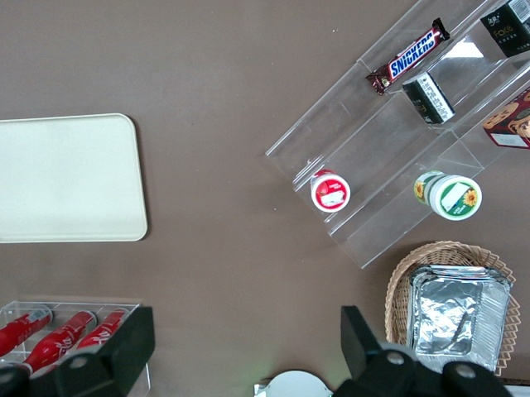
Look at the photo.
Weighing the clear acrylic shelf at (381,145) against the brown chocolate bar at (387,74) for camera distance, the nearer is the brown chocolate bar.
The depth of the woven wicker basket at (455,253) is 59.9cm.
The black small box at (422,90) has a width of 3.9cm.
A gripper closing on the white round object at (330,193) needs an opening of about 4.9cm.
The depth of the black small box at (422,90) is 41.0cm.
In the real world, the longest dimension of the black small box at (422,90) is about 6.7cm.
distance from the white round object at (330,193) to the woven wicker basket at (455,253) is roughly 32.9cm
